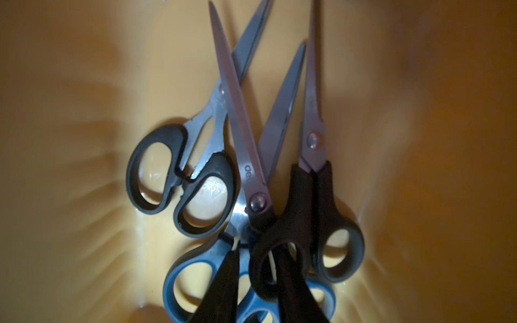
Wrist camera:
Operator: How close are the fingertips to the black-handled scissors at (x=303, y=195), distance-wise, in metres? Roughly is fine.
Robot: 0.04 m
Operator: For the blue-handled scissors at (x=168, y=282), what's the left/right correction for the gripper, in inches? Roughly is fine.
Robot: left: 2 in
